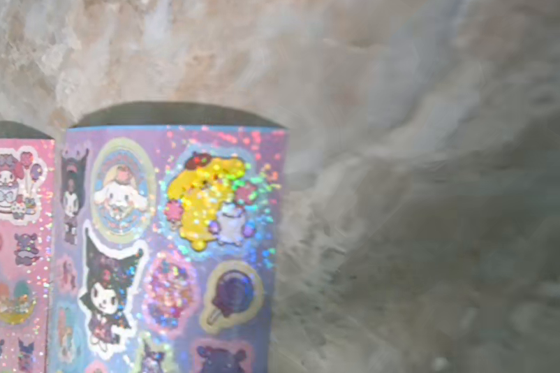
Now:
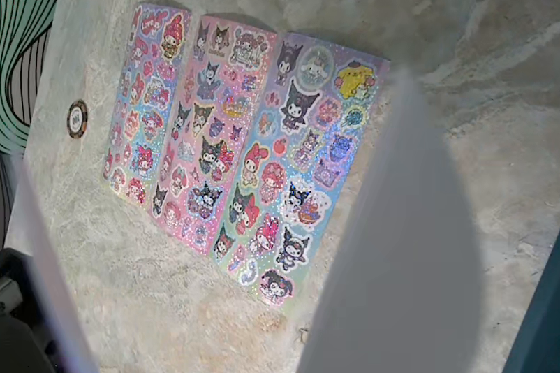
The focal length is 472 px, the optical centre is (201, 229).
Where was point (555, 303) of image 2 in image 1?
out of view
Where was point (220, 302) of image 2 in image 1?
out of view
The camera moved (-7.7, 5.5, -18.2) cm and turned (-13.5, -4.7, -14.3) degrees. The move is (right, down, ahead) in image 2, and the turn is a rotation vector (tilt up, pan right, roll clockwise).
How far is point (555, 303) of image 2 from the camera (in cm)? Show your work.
In image 1: out of view, so can't triangulate
Depth ≈ 18.9 cm
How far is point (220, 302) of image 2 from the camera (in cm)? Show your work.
In image 1: out of view, so can't triangulate
Depth ≈ 37.2 cm
